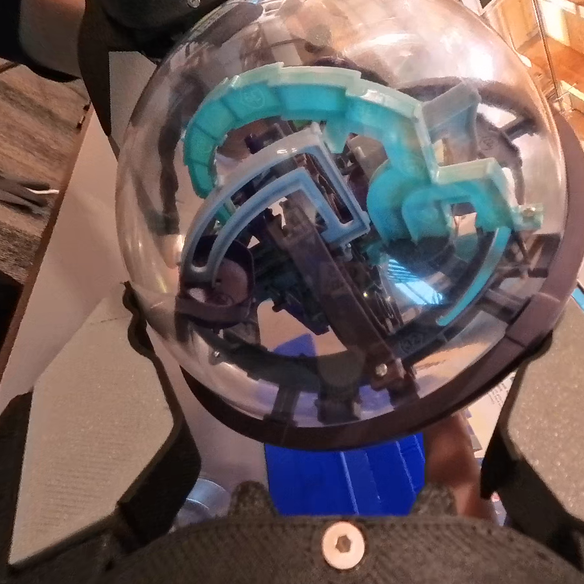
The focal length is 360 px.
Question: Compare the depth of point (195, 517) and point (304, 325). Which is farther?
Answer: point (195, 517)

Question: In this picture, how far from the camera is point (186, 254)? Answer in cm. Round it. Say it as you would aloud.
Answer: ten centimetres

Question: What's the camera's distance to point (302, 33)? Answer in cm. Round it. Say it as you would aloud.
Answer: ten centimetres

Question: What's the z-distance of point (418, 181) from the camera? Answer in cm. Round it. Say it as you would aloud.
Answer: nine centimetres

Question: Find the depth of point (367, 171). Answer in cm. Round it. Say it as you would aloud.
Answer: nine centimetres

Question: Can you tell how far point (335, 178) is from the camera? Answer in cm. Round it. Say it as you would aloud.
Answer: nine centimetres

